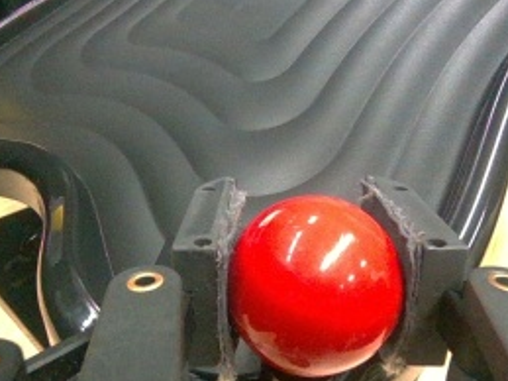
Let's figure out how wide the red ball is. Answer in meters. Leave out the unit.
0.033
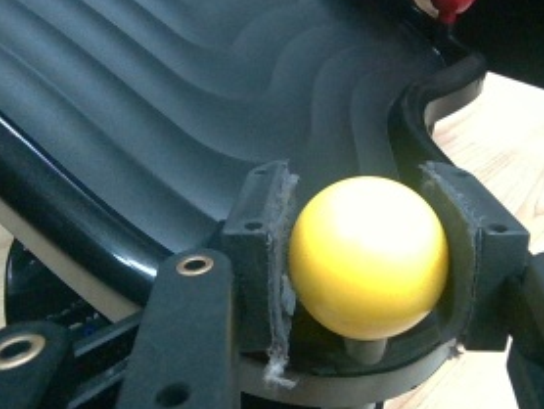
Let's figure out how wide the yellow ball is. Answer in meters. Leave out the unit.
0.031
